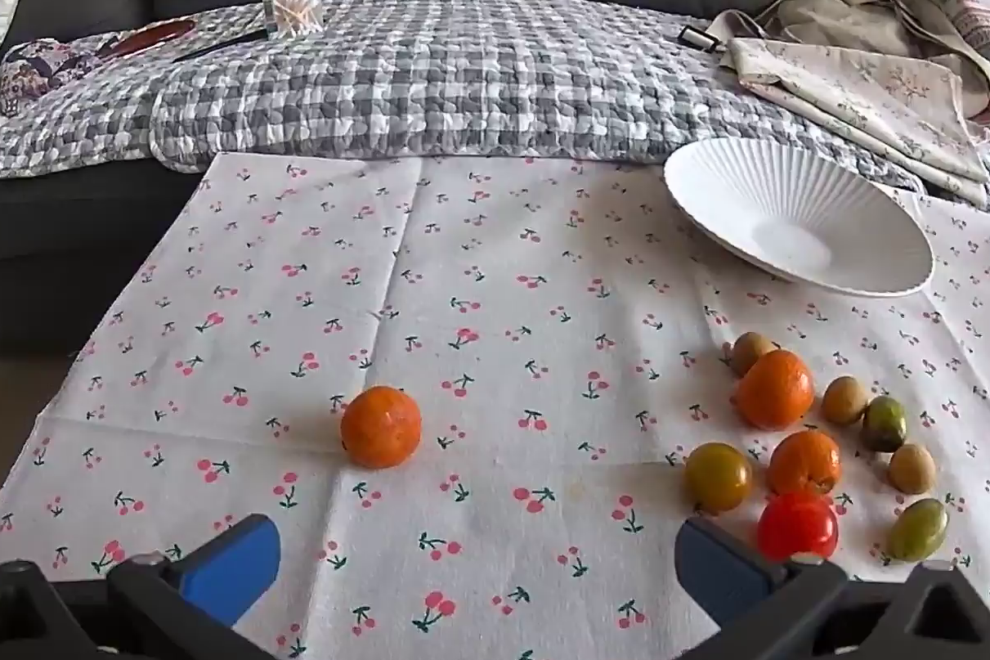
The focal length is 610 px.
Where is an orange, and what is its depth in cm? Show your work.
Location: (383, 420)
Edge pixels: (380, 386), (380, 468)
Apparent span = 468 - 386 = 82 px
True span ≈ 3.7 cm
Distance = focal length × true span / apparent span = 610 × 3.7 / 82 = 27.5 cm
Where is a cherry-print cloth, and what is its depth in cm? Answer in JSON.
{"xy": [556, 317], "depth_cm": 35.5}
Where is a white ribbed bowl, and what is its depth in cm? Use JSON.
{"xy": [787, 210], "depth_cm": 43.7}
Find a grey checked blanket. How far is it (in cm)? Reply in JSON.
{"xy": [410, 69], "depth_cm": 48.9}
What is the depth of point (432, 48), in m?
0.511
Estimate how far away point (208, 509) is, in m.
0.259
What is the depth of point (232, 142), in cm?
48.1
